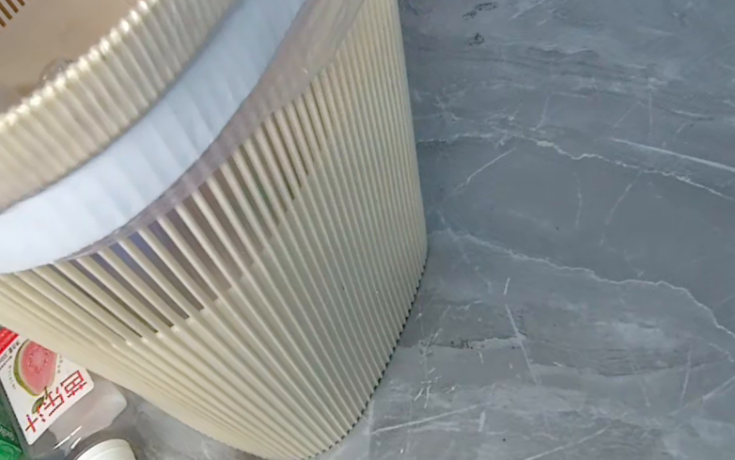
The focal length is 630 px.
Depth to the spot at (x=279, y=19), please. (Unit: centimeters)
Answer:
That's 18.0 centimeters.
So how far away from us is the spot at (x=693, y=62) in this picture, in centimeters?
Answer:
Somewhere near 47.5 centimeters.
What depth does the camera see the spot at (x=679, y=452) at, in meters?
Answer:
Its depth is about 0.347 meters.
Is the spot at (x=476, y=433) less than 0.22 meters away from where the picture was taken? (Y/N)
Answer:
N
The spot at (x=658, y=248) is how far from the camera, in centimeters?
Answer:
Roughly 40.7 centimeters from the viewpoint.
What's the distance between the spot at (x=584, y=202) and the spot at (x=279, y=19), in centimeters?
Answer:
Looks like 30.7 centimeters.
